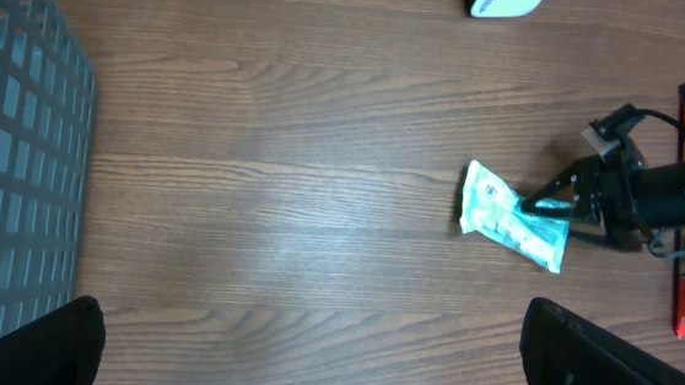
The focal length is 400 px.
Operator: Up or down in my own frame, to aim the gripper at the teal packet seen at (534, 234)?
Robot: down
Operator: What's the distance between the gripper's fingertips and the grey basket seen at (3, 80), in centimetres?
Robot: 26.0 cm
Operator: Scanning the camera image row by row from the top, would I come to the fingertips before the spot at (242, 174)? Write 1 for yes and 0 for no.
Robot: 0
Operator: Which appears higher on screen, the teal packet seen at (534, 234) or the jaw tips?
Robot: the teal packet seen at (534, 234)
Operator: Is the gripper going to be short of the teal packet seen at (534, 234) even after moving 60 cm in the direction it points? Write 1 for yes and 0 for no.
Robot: 0
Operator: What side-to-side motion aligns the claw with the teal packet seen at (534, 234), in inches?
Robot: 10.2 in to the right
